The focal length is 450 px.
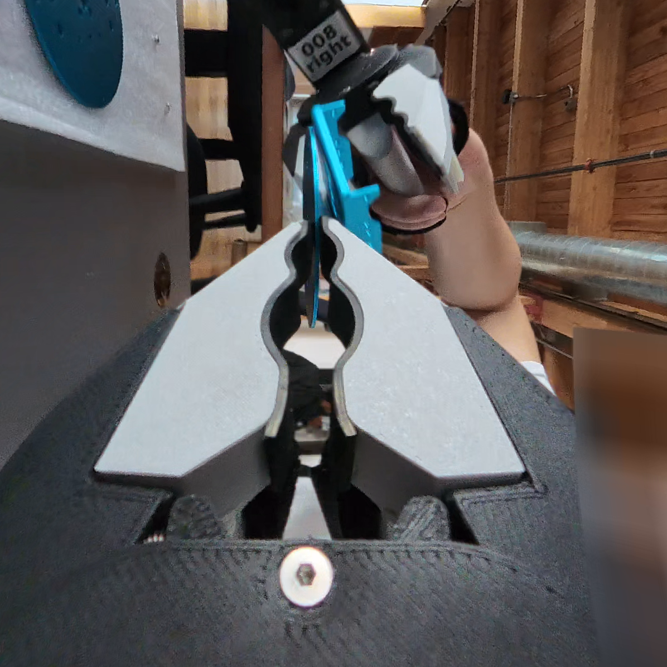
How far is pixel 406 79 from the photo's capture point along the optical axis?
0.702ft

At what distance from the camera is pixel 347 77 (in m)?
0.256

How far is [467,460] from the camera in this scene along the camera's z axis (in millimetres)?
71

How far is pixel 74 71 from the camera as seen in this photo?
5.84 inches

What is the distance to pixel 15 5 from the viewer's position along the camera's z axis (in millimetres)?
116

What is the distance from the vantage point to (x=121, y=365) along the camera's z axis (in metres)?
0.083

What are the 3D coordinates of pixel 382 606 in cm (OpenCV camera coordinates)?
(0.5, 2.8, 5.3)

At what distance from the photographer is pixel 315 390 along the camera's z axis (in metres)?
0.577

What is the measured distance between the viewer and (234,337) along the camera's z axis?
0.292ft

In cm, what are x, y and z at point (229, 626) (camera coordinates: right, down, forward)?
(-1.1, 2.9, 5.2)

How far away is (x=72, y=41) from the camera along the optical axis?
14.5 cm

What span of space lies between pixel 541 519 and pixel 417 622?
2.3 cm

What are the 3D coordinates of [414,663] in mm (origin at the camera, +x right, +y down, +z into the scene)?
(8, 31, 50)
